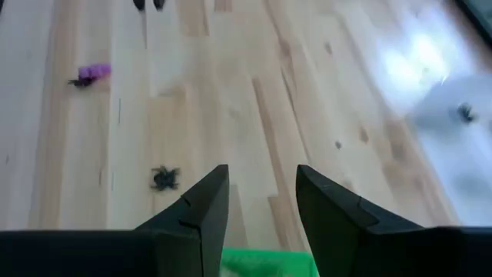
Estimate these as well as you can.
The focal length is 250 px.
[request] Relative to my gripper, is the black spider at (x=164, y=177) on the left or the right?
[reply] left
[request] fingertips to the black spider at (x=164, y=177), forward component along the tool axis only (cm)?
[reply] ~13.8 centimeters
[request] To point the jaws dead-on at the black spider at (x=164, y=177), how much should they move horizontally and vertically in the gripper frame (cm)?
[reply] 9.4 centimeters left, 7.8 centimeters down
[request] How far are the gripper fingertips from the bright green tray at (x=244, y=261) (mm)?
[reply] ~118 millimeters
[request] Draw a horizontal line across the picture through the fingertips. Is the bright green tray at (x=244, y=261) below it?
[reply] yes
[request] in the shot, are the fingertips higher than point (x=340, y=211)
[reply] yes
